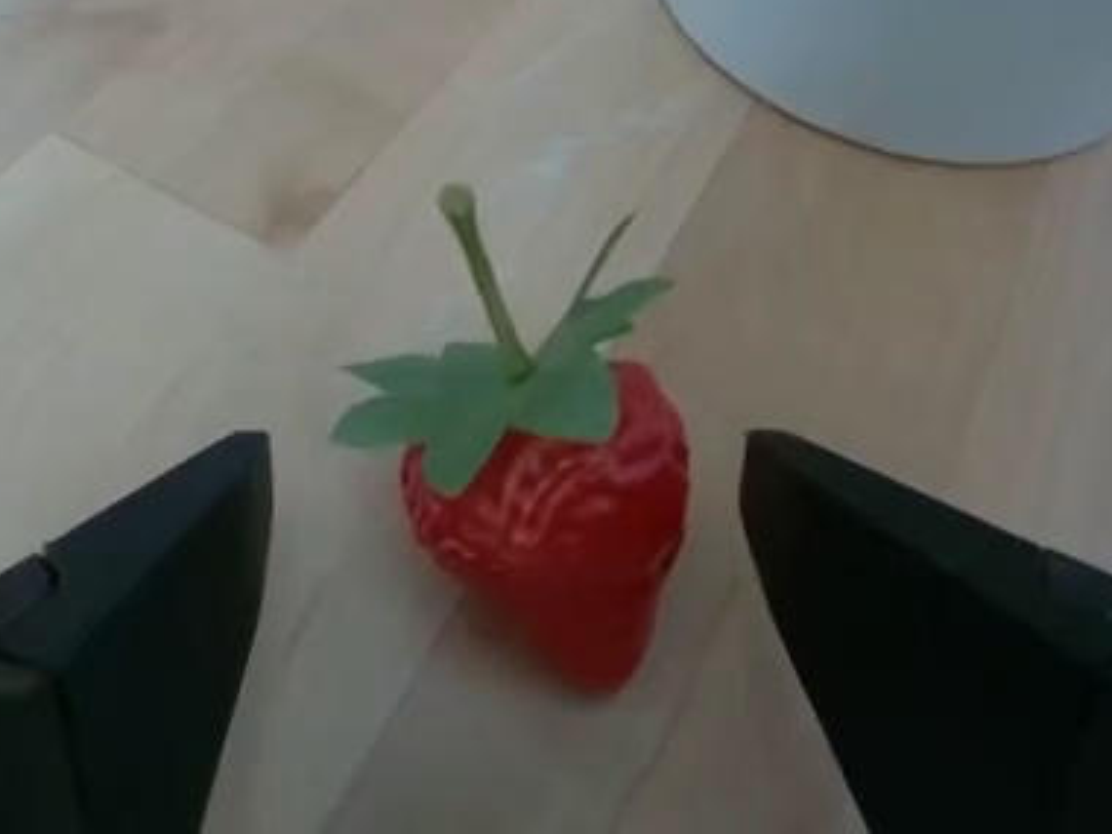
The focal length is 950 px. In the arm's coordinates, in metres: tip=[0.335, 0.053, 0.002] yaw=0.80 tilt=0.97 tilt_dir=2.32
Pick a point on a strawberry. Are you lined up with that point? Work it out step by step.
Strawberry: pixel (545, 498)
Where the gripper would land if lowered straight down: (517, 481)
Offset right in the picture ≈ 0.000 m
Offset up in the picture ≈ -0.008 m
Picture right, in the arm's axes = (cos(yaw), sin(yaw)) = (cos(0.80), sin(0.80)) = (0.697, 0.717)
Picture up, in the arm's axes = (-sin(yaw), cos(yaw)) = (-0.717, 0.697)
Move = offset right × picture right + offset up × picture up = 0.000 × (0.697, 0.717) + (-0.008) × (-0.717, 0.697) = (0.006, -0.006) m
New position = tip + move = (0.335, 0.053) + (0.006, -0.006) = (0.341, 0.047) m
Distance to move = √(0.006² + (-0.006)²) = 0.008 m
Lined up (within 0.02 m)? 0.008 < 0.02, so yes
